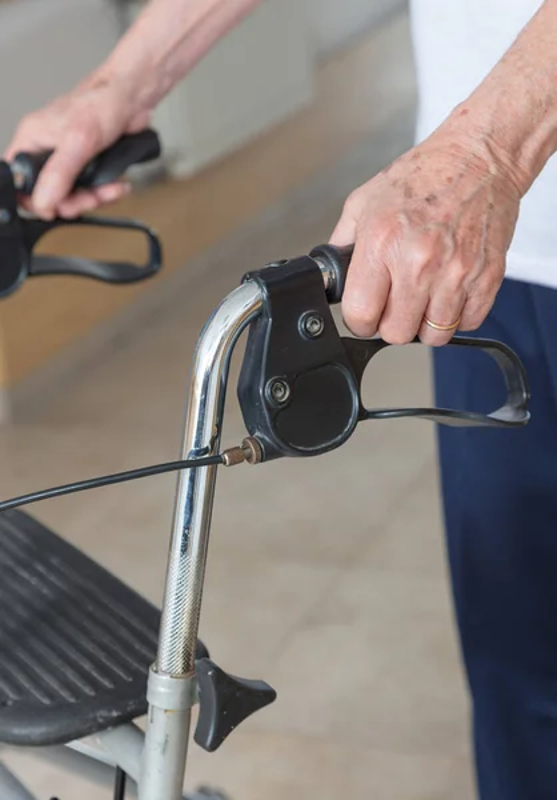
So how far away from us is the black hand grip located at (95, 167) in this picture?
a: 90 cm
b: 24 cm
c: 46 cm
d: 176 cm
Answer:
d
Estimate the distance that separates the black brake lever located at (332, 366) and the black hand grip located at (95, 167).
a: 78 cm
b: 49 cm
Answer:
b
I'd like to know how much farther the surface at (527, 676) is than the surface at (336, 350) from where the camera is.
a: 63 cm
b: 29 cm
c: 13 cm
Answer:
a
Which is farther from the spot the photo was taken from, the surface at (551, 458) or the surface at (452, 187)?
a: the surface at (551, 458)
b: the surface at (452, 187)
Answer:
a
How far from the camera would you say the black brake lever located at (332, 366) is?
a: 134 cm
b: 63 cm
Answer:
a
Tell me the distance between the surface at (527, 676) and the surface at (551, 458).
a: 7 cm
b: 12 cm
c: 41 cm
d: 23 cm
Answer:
d
